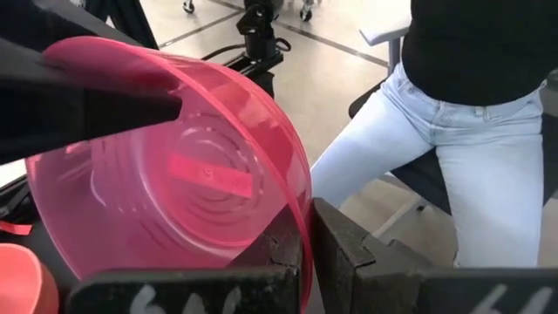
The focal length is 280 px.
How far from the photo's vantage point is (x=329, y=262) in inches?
2.97

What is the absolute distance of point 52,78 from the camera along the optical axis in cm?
8.9

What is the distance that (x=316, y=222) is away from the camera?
3.49 inches

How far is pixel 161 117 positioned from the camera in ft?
0.396

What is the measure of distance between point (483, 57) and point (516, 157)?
9.32 inches

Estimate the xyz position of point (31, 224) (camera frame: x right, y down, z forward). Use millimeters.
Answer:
(-335, 86, 374)

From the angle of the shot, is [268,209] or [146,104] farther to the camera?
[268,209]

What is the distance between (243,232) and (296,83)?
1890mm

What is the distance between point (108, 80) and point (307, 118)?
1.632 metres

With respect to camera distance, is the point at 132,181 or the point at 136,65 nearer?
the point at 136,65

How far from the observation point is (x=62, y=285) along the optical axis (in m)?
0.317

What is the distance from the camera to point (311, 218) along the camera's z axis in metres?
0.091

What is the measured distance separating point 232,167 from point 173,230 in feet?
0.172

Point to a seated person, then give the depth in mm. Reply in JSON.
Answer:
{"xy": [453, 131], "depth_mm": 652}

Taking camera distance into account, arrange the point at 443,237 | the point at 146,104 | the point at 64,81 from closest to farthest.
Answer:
the point at 64,81
the point at 146,104
the point at 443,237

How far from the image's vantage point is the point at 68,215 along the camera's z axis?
0.140 metres

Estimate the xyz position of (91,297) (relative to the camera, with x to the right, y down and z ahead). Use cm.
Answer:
(-2.4, 1.8, 3.6)

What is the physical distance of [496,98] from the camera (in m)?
0.589
